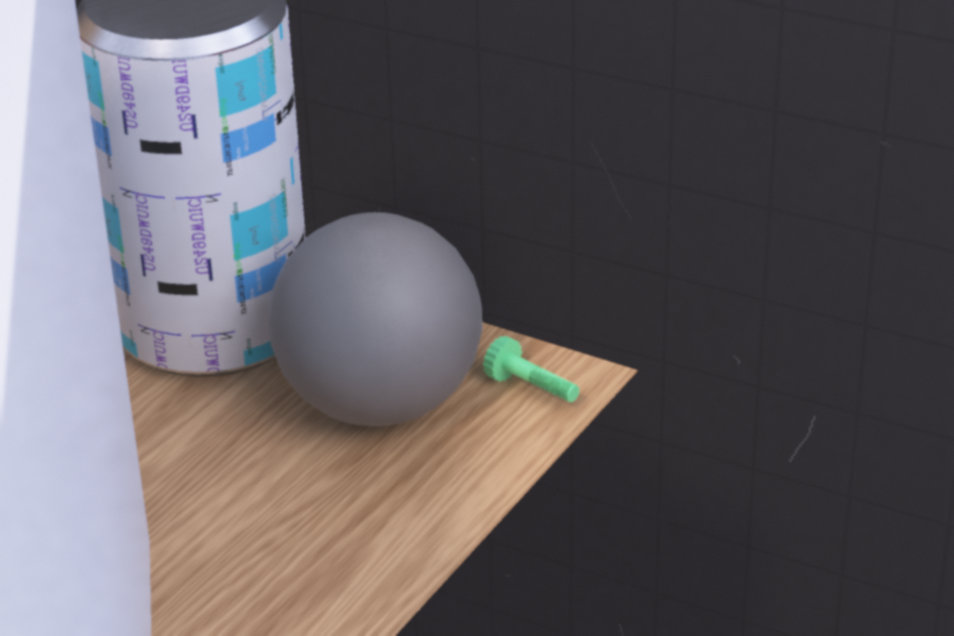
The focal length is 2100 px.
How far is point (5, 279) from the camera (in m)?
0.33
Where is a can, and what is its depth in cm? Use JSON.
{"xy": [195, 173], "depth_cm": 64.4}
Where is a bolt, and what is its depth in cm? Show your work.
Position in the image: (511, 363)
Opposite edges: (486, 350), (577, 396)
Size in the image = sqrt((577 - 486)^2 + (396 - 350)^2) = 102 px
True size ≈ 3.4 cm
Distance from the camera = focal length * true size / size in the image = 2100 * 3.4 / 102 = 70.0 cm
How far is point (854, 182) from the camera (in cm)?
78.3
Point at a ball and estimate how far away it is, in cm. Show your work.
Position in the image: (375, 319)
Opposite edges: (268, 319), (481, 319)
Size in the image = 481 - 268 = 213 px
True size ≈ 6.5 cm
Distance from the camera = focal length * true size / size in the image = 2100 * 6.5 / 213 = 64.1 cm
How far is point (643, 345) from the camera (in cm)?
87.0
